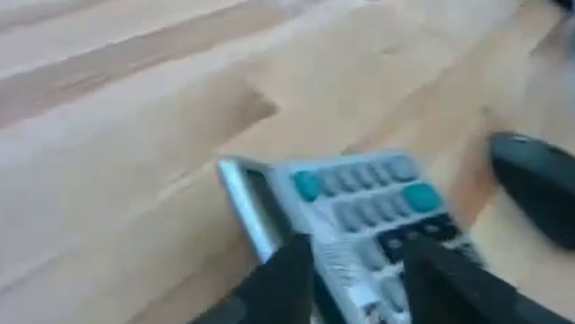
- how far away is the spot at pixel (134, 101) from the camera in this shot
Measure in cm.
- ~26.0 centimeters
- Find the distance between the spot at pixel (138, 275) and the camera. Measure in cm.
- ~20.0 centimeters
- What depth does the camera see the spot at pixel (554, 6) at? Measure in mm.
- ~603 millimeters
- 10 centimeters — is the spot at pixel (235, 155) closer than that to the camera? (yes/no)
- no
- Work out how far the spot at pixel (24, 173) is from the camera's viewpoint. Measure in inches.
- ~8.4 inches
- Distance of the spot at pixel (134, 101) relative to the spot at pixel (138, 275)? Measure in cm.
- ~10.5 centimeters
